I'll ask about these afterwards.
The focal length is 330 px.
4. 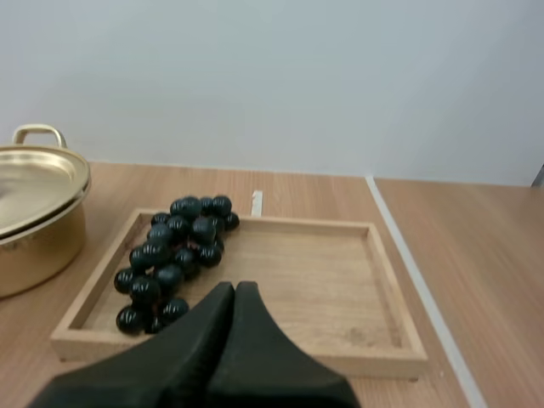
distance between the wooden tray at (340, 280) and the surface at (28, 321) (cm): 26.3
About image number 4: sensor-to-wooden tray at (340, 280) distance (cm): 30.8
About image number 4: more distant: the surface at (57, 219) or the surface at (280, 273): surface at (280, 273)
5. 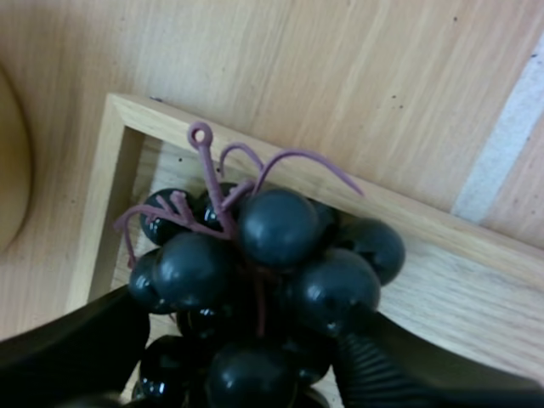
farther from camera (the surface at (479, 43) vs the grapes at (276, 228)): surface at (479, 43)
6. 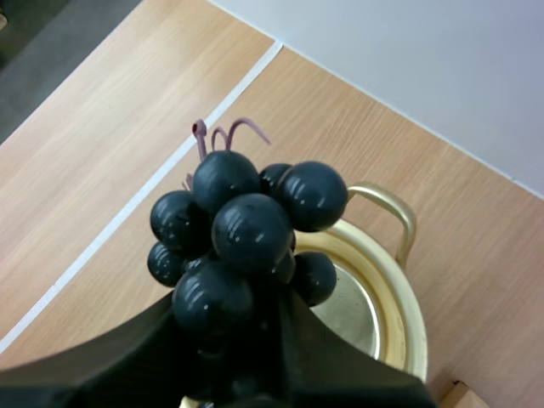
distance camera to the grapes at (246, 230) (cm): 9.0
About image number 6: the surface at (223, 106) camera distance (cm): 35.7
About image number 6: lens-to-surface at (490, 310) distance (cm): 24.1
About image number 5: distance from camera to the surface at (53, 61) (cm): 12.9
